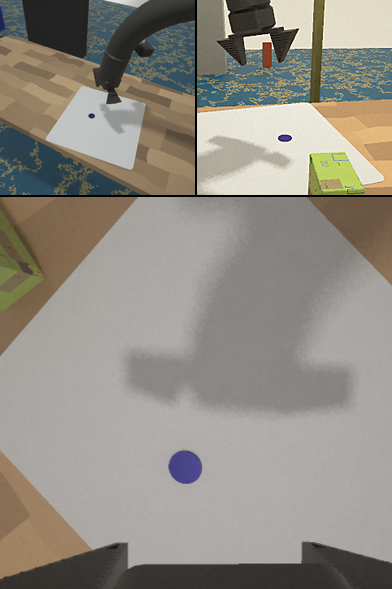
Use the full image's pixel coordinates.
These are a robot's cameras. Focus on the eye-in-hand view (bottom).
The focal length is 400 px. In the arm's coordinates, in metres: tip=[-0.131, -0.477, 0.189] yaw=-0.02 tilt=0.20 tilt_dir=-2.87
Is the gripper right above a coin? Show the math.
Coin: at (185, 467)
Spot straight below the gripper: (239, 457)
Gap right in the picture ~ -0.038 m
Gap up in the picture ~ -0.009 m
Picture right, in the arm's axes = (cos(yaw), sin(yaw)) = (cos(-0.02), sin(-0.02)) = (1.000, -0.020)
Picture up, in the arm's axes = (-sin(yaw), cos(yaw)) = (0.020, 1.000)
Move = gap right * picture right + gap up * picture up = -0.038 * (1.000, -0.020) + (-0.009) * (0.020, 1.000) = (-0.038, -0.008) m
Goal = tip + move = (-0.131, -0.477) + (-0.038, -0.008) = (-0.169, -0.485) m
Distance to move = sqrt((-0.038)**2 + (-0.008)**2) = 0.039 m
Lined up (within 0.02 m)? 0.039 >= 0.02, so no
